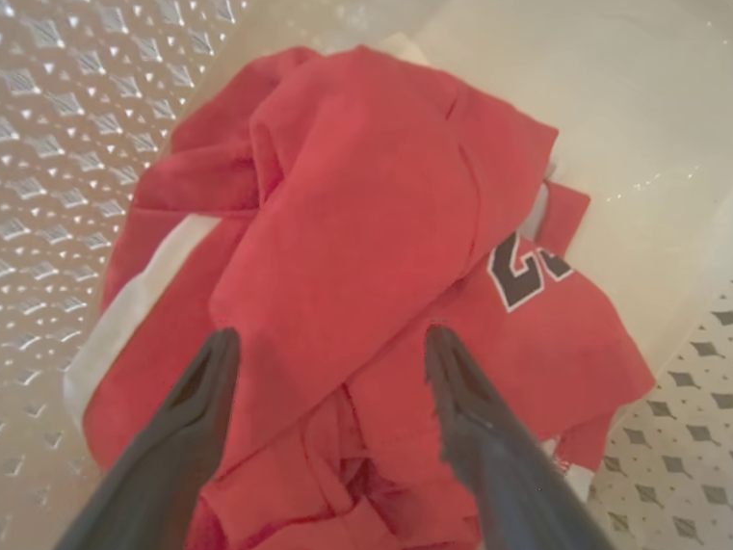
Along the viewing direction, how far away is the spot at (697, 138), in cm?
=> about 17.0cm
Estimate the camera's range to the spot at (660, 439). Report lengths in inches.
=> about 6.4in
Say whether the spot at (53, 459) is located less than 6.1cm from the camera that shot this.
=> nope
